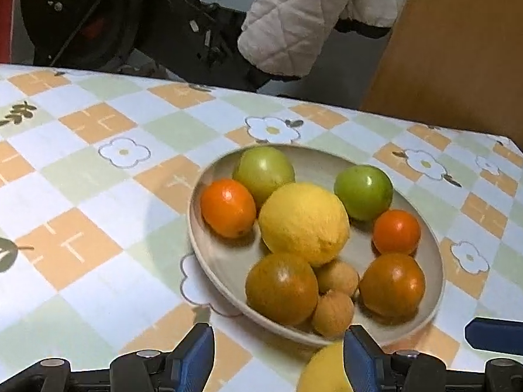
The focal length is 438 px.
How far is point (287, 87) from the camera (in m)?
1.356
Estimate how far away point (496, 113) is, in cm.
66.1
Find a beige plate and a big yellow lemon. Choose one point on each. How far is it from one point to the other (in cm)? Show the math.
Beige plate: at (433, 257), depth ≈ 33.3 cm
Big yellow lemon: at (305, 223), depth ≈ 26.9 cm
Offset across the image ≈ 11.1 cm
Depth offset = 33.3 - 26.9 = 6.4 cm
Total distance = √(offset across the image² + depth offset²) = √(11.1² + 6.4²) = 12.8 cm
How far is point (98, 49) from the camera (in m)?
1.139
